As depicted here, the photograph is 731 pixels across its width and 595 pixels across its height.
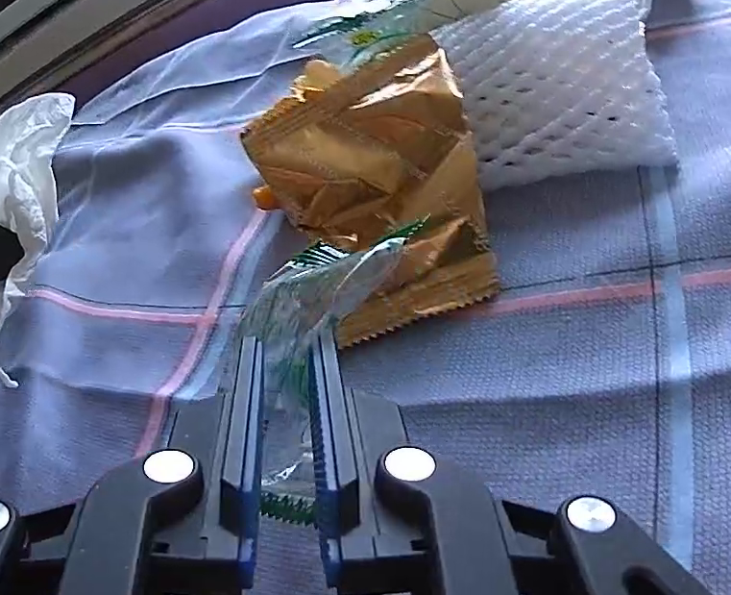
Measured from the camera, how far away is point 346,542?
0.243 feet

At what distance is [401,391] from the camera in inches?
7.22

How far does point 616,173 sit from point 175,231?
0.689 feet

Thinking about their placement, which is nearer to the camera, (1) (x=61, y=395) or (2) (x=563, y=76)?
(2) (x=563, y=76)

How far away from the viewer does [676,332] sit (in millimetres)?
152

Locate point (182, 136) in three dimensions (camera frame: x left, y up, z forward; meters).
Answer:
(0.114, 0.100, 0.347)

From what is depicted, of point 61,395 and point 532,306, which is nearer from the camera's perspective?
point 532,306

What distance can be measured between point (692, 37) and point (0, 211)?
30.4 centimetres

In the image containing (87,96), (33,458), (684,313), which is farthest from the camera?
(87,96)

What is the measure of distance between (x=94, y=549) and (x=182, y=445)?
28mm

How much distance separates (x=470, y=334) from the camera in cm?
18.5

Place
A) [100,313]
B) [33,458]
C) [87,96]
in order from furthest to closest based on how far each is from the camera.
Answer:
[87,96] > [100,313] > [33,458]

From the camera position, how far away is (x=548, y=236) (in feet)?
0.636

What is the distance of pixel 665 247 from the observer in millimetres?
169

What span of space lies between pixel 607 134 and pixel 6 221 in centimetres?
21.5

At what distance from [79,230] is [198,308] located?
0.496 ft

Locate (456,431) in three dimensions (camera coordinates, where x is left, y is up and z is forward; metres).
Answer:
(-0.027, -0.039, 0.168)

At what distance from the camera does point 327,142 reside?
21.9cm

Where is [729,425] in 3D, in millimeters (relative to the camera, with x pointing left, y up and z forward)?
(-94, -36, 128)

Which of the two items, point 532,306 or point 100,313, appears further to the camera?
point 100,313

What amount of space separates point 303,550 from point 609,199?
5.85 inches

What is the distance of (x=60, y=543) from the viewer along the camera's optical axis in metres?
0.071

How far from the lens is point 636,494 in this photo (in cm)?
13.0
